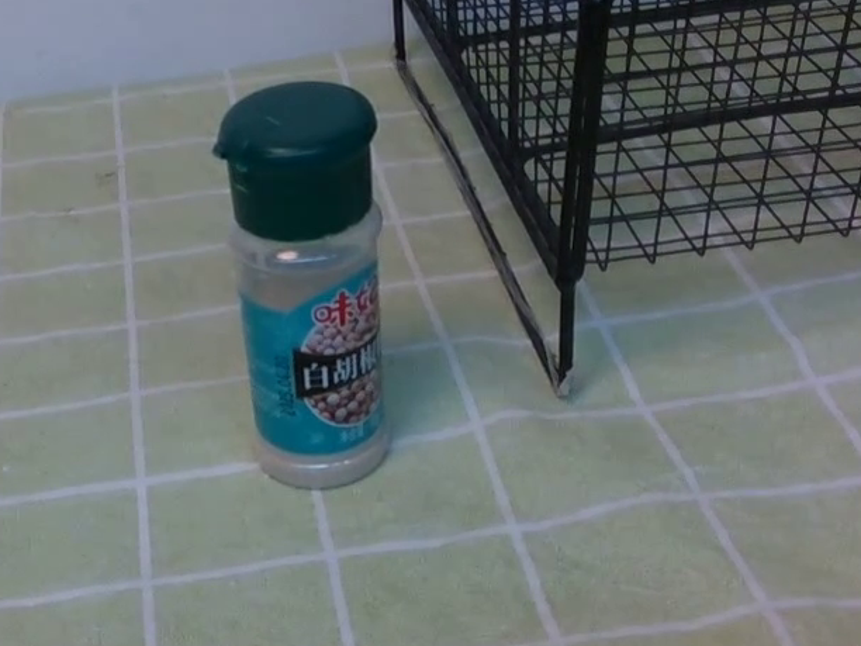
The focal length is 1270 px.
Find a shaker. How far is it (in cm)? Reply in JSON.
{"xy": [315, 287], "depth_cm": 30.3}
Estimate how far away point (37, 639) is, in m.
0.316
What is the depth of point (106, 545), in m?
0.338
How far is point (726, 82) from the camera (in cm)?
48.2
